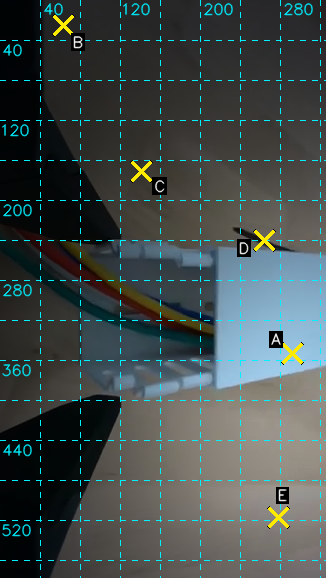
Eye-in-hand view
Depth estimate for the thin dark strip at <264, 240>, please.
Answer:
185 mm.
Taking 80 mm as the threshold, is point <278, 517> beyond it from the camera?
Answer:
Yes.
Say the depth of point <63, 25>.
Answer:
128 mm.
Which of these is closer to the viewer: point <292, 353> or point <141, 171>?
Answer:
Point <292, 353>.
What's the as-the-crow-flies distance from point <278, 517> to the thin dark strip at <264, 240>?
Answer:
180 mm.
